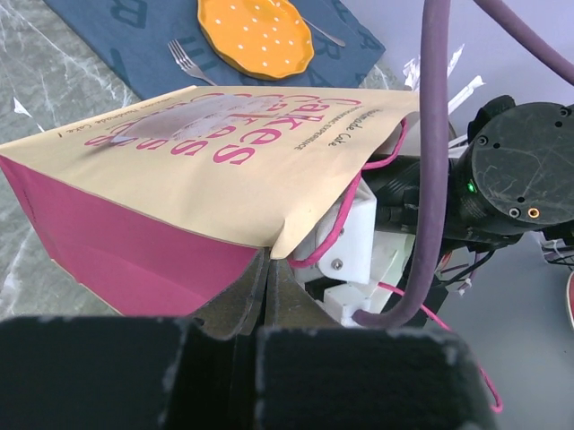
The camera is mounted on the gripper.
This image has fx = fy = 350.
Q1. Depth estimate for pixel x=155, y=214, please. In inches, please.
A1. Maybe 6.2 in.

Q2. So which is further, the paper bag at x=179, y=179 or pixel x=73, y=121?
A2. Pixel x=73, y=121 is deeper.

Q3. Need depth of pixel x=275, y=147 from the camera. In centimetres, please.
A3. Looks like 17.5 cm.

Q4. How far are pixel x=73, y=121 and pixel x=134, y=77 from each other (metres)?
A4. ~0.094 m

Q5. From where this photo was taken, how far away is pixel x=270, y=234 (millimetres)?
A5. The camera is 137 mm from pixel x=270, y=234.

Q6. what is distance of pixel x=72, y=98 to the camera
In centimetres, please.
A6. Pixel x=72, y=98 sits about 40.3 cm away.

